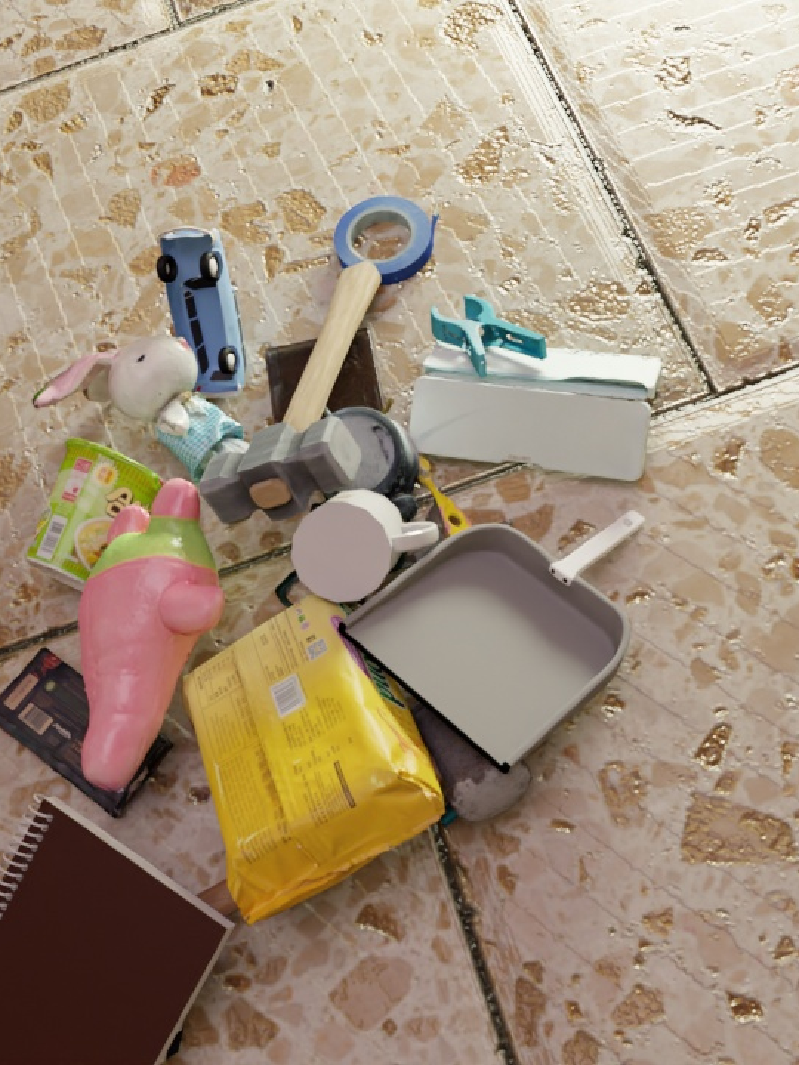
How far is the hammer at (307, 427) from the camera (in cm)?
111.8
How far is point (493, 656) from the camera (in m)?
1.000
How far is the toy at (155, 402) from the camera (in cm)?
115.4
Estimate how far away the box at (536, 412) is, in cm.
113.7
